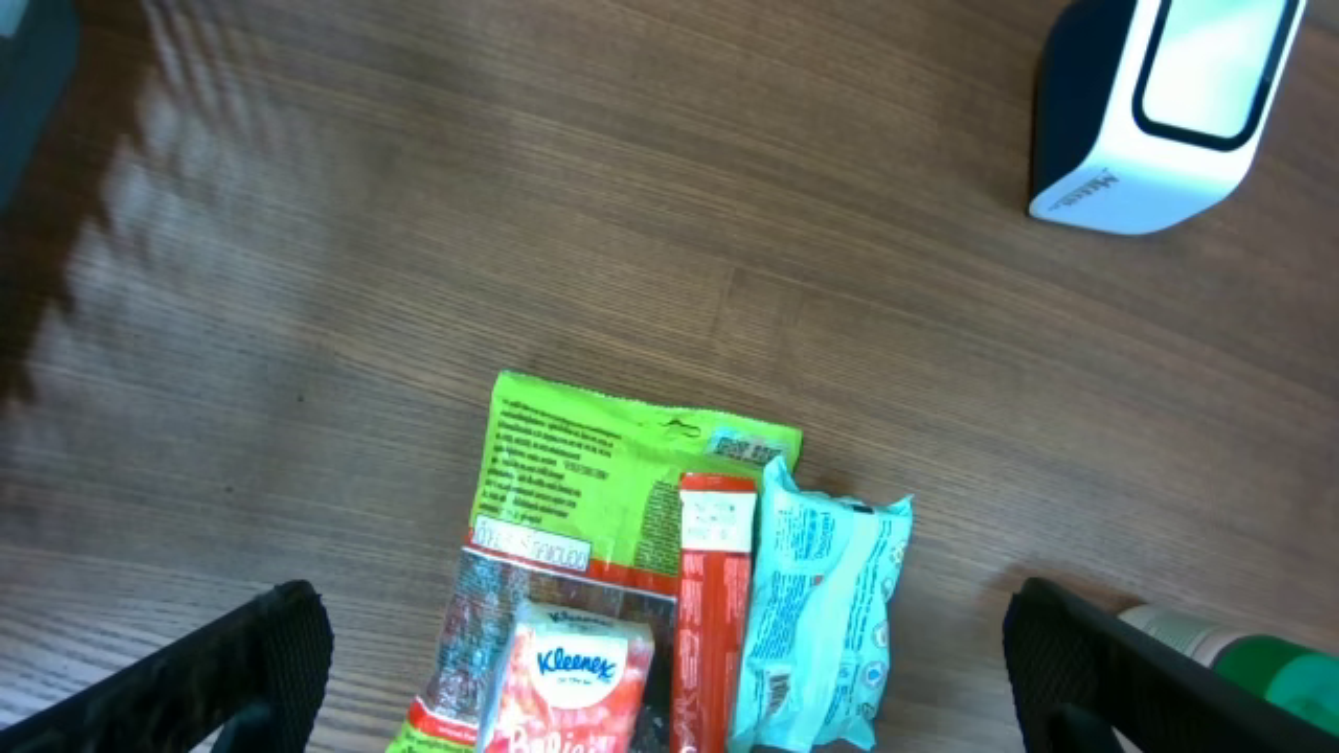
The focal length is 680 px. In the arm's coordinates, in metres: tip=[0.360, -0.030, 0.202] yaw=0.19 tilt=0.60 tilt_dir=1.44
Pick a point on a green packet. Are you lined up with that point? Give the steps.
Green packet: pixel (588, 450)
Going straight down, the gripper lands at: (568, 508)
Gap right in the image ≈ 0.008 m
Gap up in the image ≈ 0.024 m
Image right, in the arm's axes = (cos(yaw), sin(yaw)) = (cos(0.19), sin(0.19)) = (0.982, 0.189)
Image up, in the arm's axes = (-sin(yaw), cos(yaw)) = (-0.189, 0.982)
Move = gap right * image right + gap up * image up = 0.008 * (0.982, 0.189) + 0.024 * (-0.189, 0.982) = (0.003, 0.025) m
New position = tip + move = (0.360, -0.030) + (0.003, 0.025) = (0.363, -0.005) m
Length of the move = sqrt(0.003^2 + 0.025^2) = 0.025 m
Lined up (within 0.02 m)? 0.025 >= 0.02, so no
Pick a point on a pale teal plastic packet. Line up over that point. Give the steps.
Pale teal plastic packet: pixel (829, 551)
Going straight down, the gripper lands at: (568, 508)
Gap right in the image ≈ 0.110 m
Gap up in the image ≈ -0.017 m
Image right, in the arm's axes = (cos(yaw), sin(yaw)) = (cos(0.19), sin(0.19)) = (0.982, 0.189)
Image up, in the arm's axes = (-sin(yaw), cos(yaw)) = (-0.189, 0.982)
Move = gap right * image right + gap up * image up = 0.110 * (0.982, 0.189) + (-0.017) * (-0.189, 0.982) = (0.111, 0.004) m
New position = tip + move = (0.360, -0.030) + (0.111, 0.004) = (0.471, -0.026) m
Length of the move = sqrt(0.111^2 + 0.004^2) = 0.111 m
Lined up already (within 0.02 m)? 0.111 >= 0.02, so no
